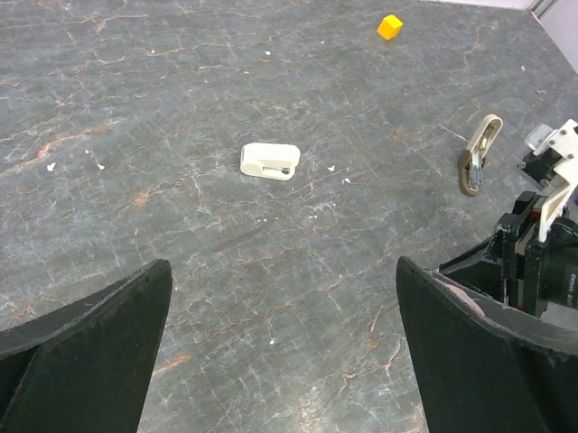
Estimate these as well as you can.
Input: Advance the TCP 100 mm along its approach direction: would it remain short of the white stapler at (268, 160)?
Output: yes
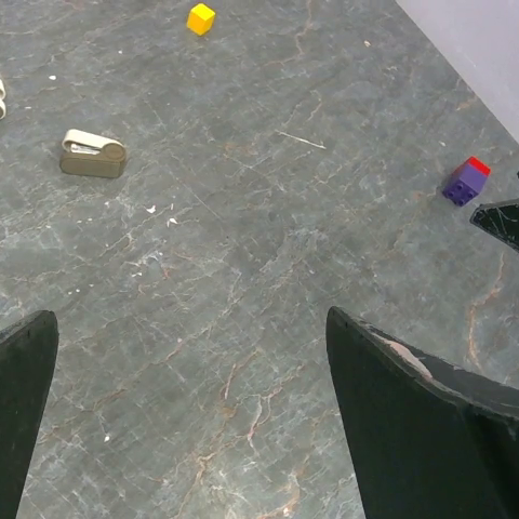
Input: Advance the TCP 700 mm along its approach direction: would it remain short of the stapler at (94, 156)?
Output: no
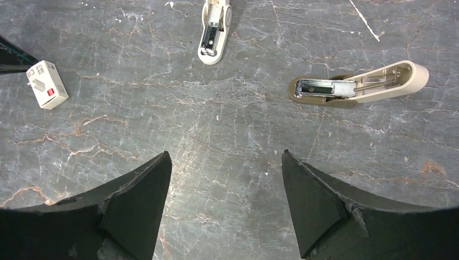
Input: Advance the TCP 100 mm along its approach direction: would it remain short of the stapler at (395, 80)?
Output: no
